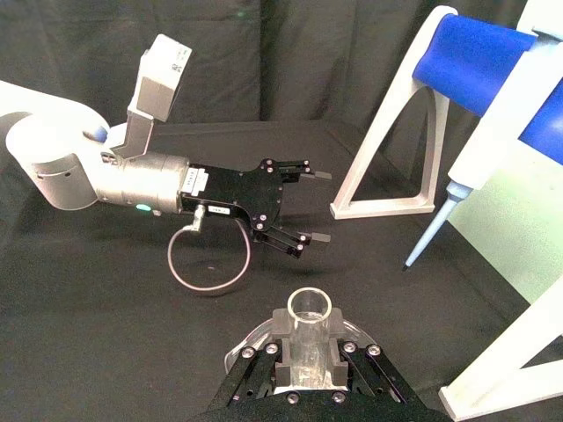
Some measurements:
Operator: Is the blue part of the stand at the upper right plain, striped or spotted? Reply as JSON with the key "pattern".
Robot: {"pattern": "plain"}
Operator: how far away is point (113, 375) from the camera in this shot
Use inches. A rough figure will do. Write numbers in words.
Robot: twelve inches
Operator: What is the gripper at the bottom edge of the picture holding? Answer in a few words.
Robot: a clear open tube
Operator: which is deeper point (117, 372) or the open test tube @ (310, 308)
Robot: point (117, 372)
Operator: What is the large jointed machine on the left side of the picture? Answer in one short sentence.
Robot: It is a robot arm with a black two-fingered gripper.
